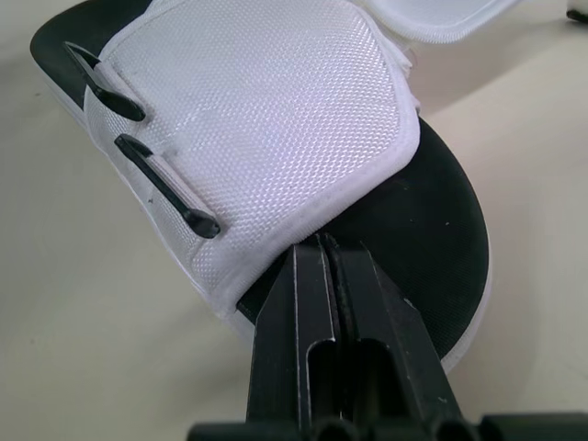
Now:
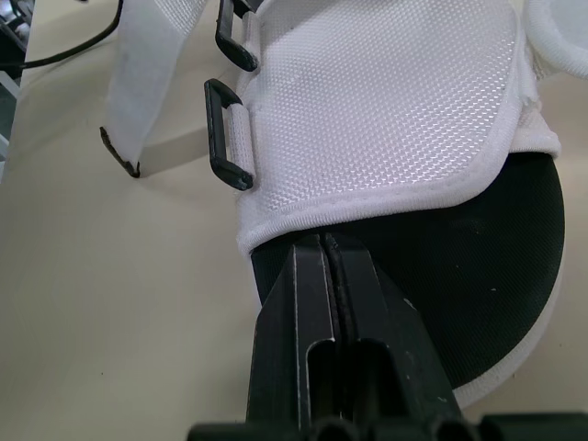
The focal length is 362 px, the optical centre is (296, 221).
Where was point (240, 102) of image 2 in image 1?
moved
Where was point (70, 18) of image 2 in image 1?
out of view
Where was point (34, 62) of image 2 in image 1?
out of view
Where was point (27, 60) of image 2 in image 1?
out of view
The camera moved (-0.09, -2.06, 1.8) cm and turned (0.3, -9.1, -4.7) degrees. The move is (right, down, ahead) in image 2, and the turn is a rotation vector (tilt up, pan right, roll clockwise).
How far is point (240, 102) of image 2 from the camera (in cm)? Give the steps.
Same point in image 1: it moved, so can't triangulate
Depth by eye: about 12.6 cm
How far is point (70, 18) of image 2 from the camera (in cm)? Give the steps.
Same point in image 1: out of view, so can't triangulate
Depth by eye: about 31.0 cm
